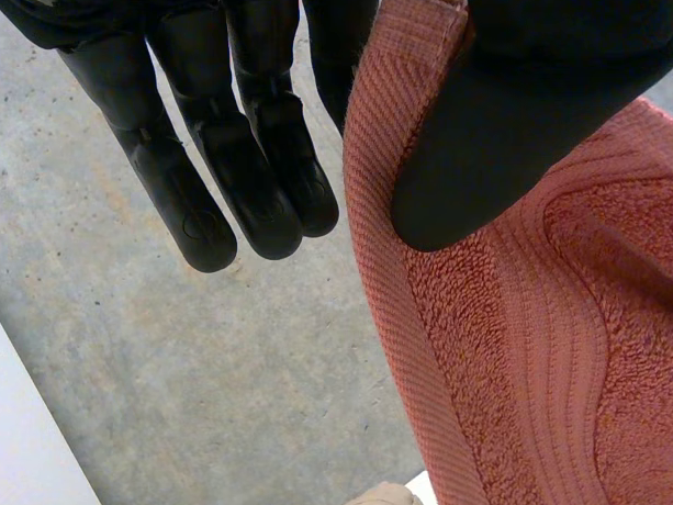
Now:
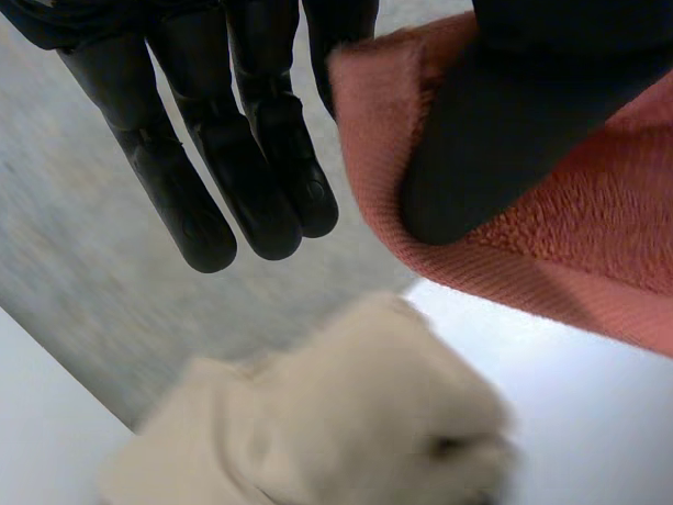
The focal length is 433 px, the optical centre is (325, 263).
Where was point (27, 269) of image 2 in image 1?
[88, 393]
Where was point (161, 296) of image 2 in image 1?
[197, 435]
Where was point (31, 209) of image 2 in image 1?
[104, 340]
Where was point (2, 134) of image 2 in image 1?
[99, 276]
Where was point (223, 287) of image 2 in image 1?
[255, 433]
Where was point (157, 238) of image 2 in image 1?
[204, 379]
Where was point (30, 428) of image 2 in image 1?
out of view
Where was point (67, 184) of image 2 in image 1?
[138, 322]
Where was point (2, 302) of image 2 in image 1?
[60, 421]
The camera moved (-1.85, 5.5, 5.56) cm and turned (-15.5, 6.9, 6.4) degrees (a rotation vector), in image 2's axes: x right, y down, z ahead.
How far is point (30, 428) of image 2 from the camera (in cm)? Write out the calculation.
In image 1: out of view, so can't triangulate
Estimated depth ~ 45.4 cm
